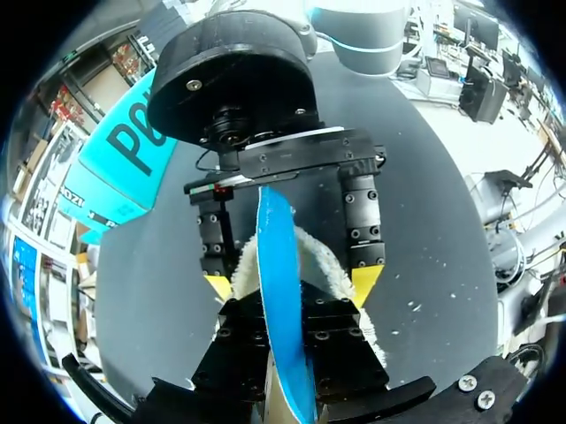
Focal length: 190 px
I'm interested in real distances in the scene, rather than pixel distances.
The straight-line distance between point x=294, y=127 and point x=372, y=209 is 0.063 m.
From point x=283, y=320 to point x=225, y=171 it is 0.098 m.
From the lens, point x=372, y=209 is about 0.099 m away.
